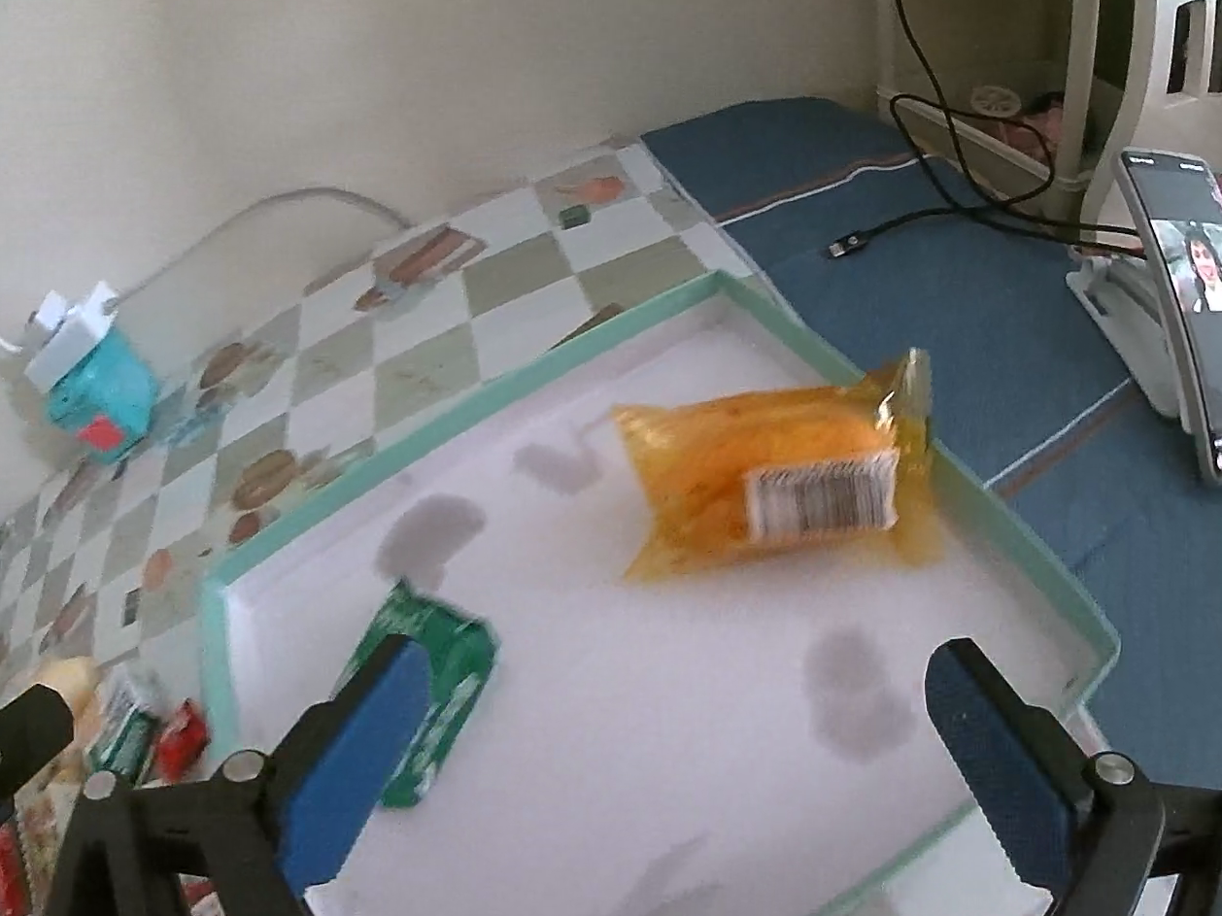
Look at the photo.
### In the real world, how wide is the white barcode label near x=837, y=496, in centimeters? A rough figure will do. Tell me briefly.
The real-world width of the white barcode label near x=837, y=496 is close to 2 centimeters.

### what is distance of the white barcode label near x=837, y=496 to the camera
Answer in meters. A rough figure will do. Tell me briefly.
The white barcode label near x=837, y=496 is at a depth of 0.18 meters.

